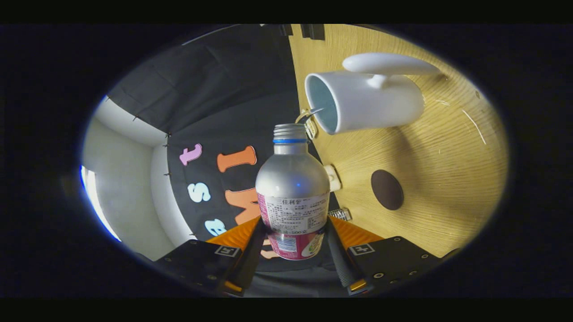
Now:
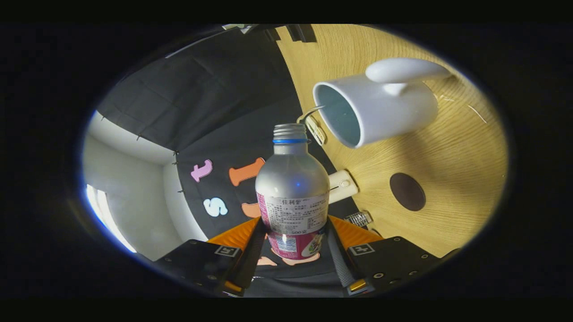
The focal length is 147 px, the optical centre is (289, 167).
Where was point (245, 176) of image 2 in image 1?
[232, 163]
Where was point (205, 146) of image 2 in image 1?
[198, 131]
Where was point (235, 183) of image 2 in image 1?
[222, 169]
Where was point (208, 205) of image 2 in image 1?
[192, 189]
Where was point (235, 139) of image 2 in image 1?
[228, 126]
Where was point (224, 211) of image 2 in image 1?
[206, 197]
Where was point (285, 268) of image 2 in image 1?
[261, 261]
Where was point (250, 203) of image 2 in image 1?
[234, 190]
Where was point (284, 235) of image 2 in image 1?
moved
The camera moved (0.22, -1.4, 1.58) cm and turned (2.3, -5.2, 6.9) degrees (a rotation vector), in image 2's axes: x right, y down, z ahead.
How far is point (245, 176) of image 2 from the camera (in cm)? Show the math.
Same point in image 1: (232, 163)
Lens distortion: small
Without the rotation = (232, 163) rotated by (-2.3, 5.2, -6.9) degrees = (247, 175)
Disparity in x = 247 − 245 = 2 px, too small to triangulate
Depth by eye ≈ 76.8 cm
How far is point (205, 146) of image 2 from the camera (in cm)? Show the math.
Same point in image 1: (198, 131)
Lens distortion: too large to triangulate
Depth by eye ≈ 82.1 cm
